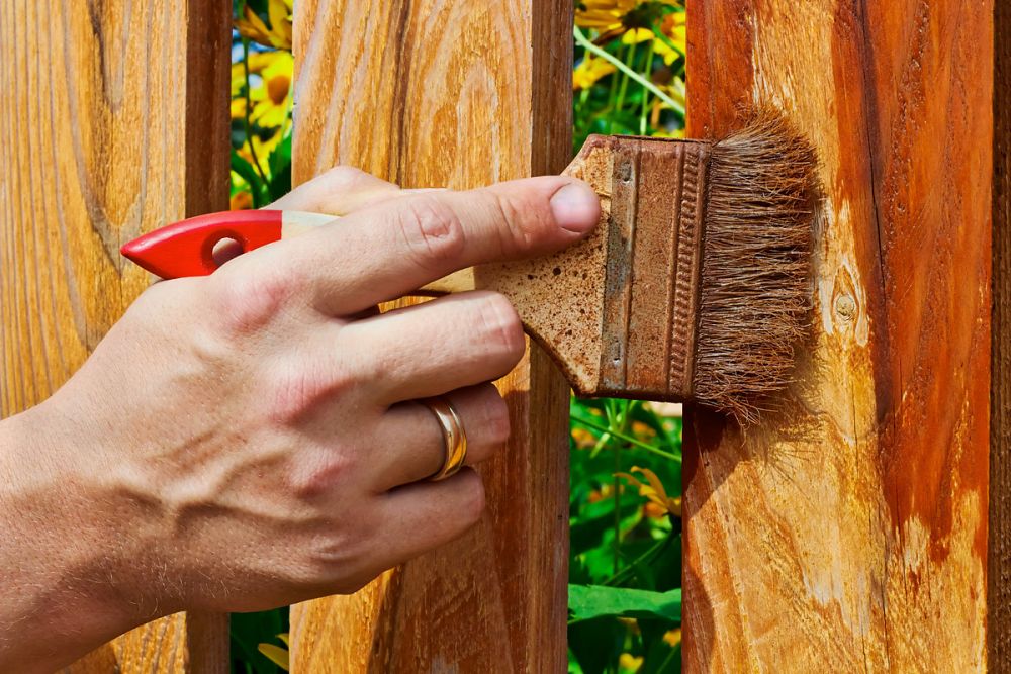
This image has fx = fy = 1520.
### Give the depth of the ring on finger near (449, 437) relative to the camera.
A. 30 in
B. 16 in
B

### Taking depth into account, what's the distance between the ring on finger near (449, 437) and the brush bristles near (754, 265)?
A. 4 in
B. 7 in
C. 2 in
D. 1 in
A

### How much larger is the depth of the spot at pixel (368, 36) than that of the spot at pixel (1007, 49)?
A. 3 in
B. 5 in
A

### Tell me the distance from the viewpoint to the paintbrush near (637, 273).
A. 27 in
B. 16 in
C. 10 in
B

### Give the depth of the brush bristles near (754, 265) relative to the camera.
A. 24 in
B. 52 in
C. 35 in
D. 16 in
D

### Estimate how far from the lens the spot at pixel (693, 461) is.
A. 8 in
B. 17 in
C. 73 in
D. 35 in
B

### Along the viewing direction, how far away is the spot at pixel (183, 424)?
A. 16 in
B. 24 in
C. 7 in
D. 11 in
A

